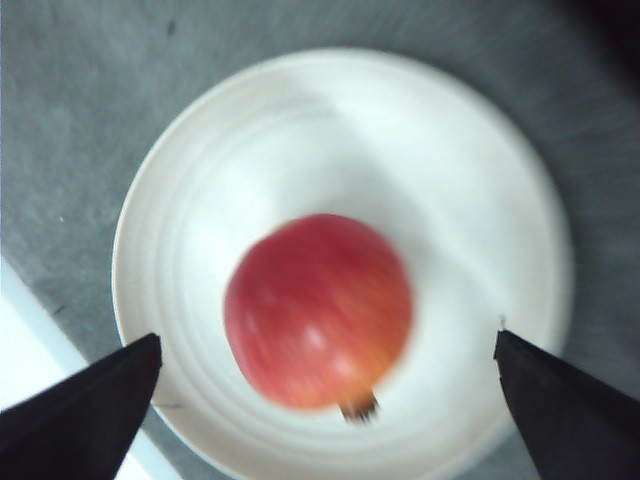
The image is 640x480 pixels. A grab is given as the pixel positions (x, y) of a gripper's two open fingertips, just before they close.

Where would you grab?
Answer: [[234, 243], [409, 365]]

